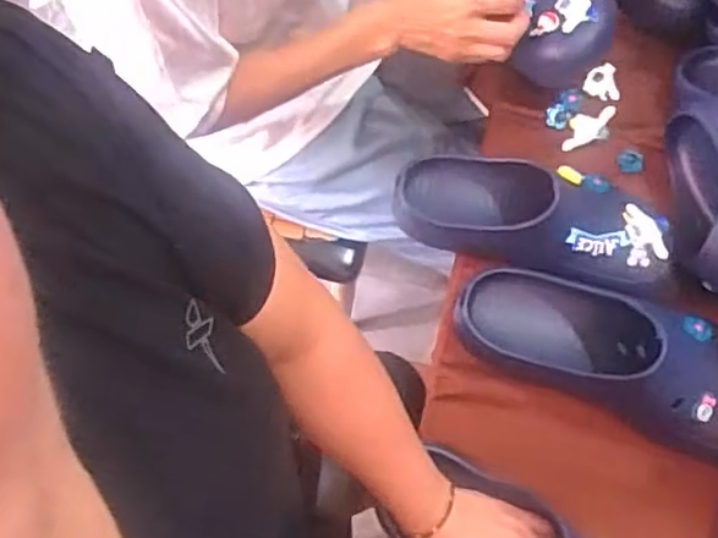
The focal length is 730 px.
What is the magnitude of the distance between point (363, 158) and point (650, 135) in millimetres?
320

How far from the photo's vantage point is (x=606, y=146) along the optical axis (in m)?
0.76

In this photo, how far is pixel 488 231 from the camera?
26.32 inches

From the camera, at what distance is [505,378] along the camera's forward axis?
0.69m

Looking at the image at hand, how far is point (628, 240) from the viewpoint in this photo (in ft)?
2.17

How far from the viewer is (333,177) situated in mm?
870

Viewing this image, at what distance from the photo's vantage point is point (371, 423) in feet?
1.68

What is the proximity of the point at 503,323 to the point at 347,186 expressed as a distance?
11.67 inches

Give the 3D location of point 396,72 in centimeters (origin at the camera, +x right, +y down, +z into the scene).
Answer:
(4.9, -25.2, 93.0)

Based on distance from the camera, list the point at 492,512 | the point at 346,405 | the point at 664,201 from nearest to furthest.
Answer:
the point at 346,405, the point at 492,512, the point at 664,201

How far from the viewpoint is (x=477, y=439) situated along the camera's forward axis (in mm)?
673

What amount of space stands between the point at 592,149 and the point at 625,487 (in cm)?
34.2

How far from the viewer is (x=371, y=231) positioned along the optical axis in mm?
905

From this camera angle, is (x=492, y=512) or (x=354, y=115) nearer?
(x=492, y=512)

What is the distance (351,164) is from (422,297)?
60.5cm

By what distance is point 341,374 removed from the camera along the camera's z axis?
1.587 ft

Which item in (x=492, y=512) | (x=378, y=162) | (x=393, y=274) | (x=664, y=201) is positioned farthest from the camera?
(x=393, y=274)

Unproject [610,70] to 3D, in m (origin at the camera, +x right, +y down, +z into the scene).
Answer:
(0.271, -0.214, 0.774)

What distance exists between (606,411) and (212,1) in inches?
20.12

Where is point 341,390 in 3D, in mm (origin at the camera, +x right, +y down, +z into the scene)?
(-11, 82, 487)

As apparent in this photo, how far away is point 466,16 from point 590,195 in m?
0.20

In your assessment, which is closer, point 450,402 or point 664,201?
point 450,402

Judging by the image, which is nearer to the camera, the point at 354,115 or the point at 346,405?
the point at 346,405
